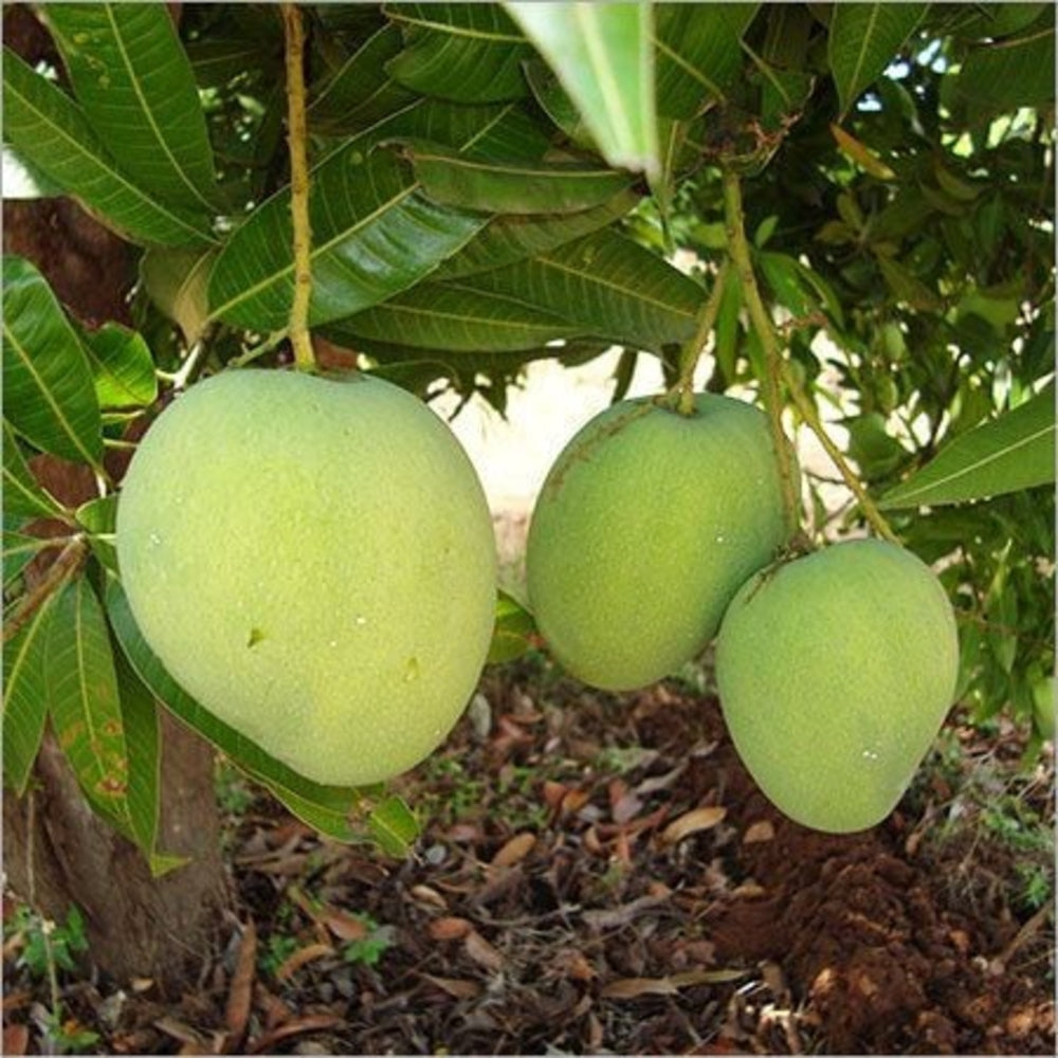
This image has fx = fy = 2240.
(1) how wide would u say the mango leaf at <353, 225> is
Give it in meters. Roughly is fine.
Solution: 0.05 m, roughly.
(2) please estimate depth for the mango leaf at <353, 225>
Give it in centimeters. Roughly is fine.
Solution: The depth is 72 cm.
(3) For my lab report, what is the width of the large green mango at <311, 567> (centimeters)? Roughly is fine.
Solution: Roughly 10 cm.
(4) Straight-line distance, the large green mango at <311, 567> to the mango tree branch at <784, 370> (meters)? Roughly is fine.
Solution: About 0.20 m, straight-line.
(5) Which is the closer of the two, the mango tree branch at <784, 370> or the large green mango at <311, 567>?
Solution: The large green mango is closest.
